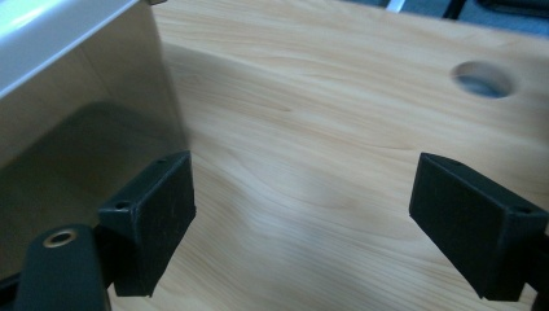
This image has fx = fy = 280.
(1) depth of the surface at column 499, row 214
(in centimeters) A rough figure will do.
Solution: 7 centimeters.
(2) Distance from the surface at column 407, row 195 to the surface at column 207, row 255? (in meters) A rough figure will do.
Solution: 0.13 meters.
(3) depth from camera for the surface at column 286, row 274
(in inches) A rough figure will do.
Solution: 6 inches.
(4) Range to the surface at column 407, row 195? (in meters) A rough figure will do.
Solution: 0.19 meters.
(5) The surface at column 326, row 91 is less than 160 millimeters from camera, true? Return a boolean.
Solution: False
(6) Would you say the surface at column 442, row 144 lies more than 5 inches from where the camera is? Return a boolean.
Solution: True
